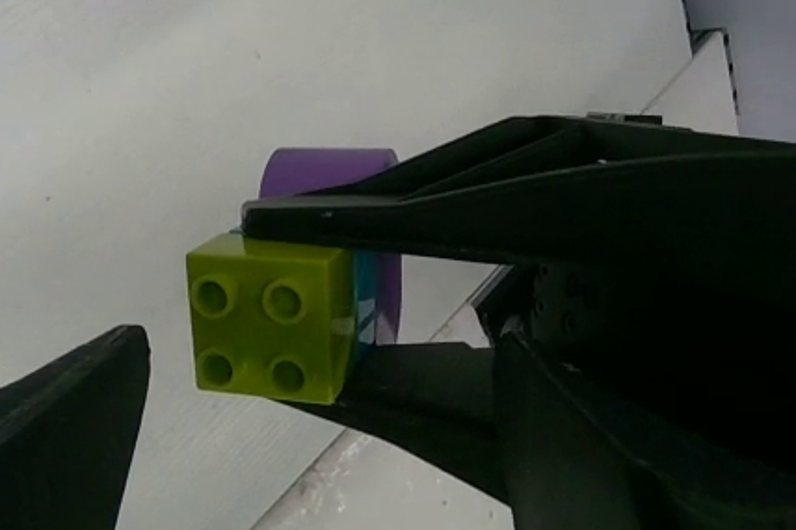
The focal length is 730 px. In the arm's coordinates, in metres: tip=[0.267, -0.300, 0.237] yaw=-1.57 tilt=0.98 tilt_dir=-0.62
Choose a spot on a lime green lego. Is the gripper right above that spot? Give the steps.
Lime green lego: at (268, 304)
Going straight down, the gripper lands at: (315, 343)
Error right in the image ~ -0.008 m
Error up in the image ~ 0.009 m
Image right, in the arm's axes = (cos(yaw), sin(yaw)) = (cos(-1.57), sin(-1.57)) = (0.001, -1.000)
Image up, in the arm's axes = (-sin(yaw), cos(yaw)) = (1.000, 0.001)
Move = error right * image right + error up * image up = -0.008 * (0.001, -1.000) + 0.009 * (1.000, 0.001) = (0.009, 0.008) m
Goal = tip + move = (0.267, -0.300) + (0.009, 0.008) = (0.276, -0.292) m
Distance to move = sqrt(0.009**2 + 0.008**2) = 0.012 m
Lined up (within 0.02 m)? 0.012 < 0.02, so yes
